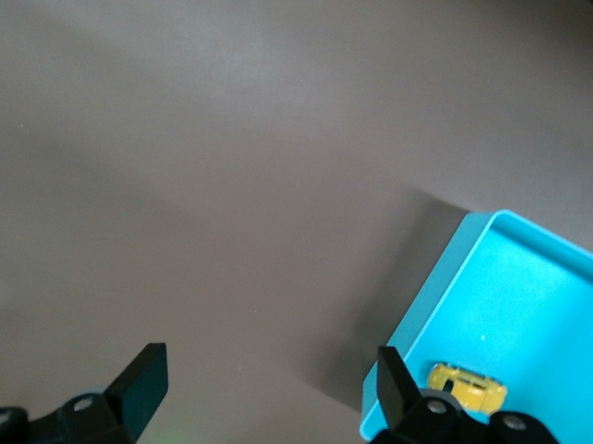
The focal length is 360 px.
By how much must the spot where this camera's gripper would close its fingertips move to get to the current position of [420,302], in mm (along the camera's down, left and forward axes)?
(44, -172, 309)

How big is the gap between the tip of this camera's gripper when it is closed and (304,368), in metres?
0.41

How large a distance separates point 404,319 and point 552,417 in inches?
8.76

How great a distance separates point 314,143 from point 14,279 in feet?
1.73

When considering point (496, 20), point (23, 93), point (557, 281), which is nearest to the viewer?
point (496, 20)

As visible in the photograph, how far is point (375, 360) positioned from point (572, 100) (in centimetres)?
43.9

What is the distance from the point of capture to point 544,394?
0.49m

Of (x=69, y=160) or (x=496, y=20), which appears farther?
(x=69, y=160)

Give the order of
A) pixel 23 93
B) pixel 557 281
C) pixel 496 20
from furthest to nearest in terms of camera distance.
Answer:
pixel 23 93 > pixel 557 281 > pixel 496 20

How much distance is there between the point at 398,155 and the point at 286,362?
13.60 inches

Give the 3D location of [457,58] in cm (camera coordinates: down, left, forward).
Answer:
(-21.6, -20.7, 46.5)

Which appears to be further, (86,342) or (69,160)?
(86,342)

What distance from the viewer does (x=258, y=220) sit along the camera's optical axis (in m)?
0.52

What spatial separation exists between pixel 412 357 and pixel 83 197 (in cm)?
54.9

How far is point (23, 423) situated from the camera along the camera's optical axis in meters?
0.10

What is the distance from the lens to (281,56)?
487 millimetres

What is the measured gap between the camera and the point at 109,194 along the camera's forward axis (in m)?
0.54

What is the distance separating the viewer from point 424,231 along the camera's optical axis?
1.633 feet

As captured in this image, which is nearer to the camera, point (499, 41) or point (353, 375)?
point (499, 41)

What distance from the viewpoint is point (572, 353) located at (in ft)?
1.58

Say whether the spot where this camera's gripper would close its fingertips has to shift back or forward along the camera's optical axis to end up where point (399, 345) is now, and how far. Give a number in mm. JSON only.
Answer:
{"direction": "forward", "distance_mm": 289}

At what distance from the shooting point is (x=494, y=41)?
1.502 feet

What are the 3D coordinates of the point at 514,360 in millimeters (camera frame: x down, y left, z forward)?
(196, -309, 507)

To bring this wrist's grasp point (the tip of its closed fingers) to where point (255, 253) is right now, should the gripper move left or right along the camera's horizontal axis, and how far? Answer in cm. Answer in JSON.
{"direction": "left", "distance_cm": 5.3}

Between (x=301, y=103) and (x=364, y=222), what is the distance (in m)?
0.19

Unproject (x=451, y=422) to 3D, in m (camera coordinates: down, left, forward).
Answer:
(0.055, -0.042, 0.098)

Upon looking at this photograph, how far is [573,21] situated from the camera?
446mm
